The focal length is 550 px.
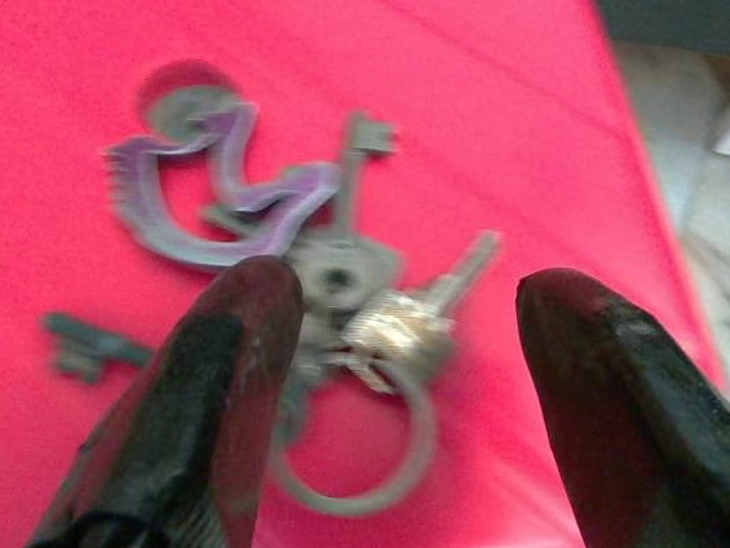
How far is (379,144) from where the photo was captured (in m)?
0.15

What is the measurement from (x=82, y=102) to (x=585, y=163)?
0.14 meters

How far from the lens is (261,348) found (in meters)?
0.07

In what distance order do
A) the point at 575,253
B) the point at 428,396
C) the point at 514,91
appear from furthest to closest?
1. the point at 514,91
2. the point at 575,253
3. the point at 428,396

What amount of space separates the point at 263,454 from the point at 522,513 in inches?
2.39

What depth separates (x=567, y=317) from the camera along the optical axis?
0.08 metres

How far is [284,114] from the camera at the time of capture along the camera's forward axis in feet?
0.51

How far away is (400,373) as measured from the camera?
0.12 meters

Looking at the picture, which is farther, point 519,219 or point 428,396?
point 519,219

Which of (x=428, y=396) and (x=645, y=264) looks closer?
(x=428, y=396)

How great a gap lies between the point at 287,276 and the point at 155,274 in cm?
5.0

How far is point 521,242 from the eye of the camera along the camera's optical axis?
5.44 inches

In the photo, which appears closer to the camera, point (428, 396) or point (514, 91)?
point (428, 396)

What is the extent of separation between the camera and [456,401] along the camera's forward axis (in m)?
0.12

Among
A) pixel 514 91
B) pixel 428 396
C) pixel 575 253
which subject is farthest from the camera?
pixel 514 91

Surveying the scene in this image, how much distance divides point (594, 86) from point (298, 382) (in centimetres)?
12.5

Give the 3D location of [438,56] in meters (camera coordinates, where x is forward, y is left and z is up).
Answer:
(0.165, -0.022, 0.067)

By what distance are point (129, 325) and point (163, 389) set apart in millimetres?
73

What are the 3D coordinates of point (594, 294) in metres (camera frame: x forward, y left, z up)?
(0.079, -0.034, -0.003)

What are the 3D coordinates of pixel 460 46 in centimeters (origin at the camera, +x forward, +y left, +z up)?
(16.7, -2.9, 7.0)

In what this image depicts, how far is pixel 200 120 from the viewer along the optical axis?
14.6 centimetres

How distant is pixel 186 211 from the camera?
14.1 cm
